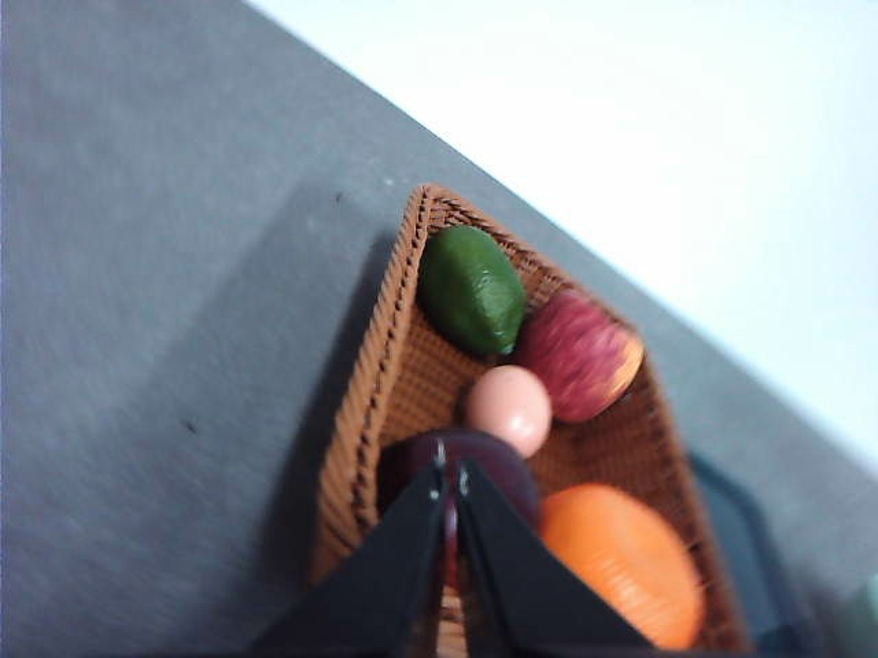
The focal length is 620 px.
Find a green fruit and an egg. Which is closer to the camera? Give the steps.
Green fruit: at (471, 287), depth ≈ 35.7 cm
Egg: at (506, 409), depth ≈ 30.2 cm
Compare the depths: 30.2 < 35.7
Answer: egg
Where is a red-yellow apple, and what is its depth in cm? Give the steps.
Pixel: (585, 354)
Endpoints: (525, 324), (621, 394)
Span in the image = √((621 − 525)² + (394 − 324)²) = 119 px
Physical span ≈ 7.0 cm
Depth = focal length × physical span ÷ span in the image = 620 × 7.0 ÷ 119 = 36.5 cm
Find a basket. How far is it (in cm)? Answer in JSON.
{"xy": [390, 314], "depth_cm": 25.6}
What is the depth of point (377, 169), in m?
0.53
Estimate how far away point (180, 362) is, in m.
0.26
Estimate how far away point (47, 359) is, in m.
0.22
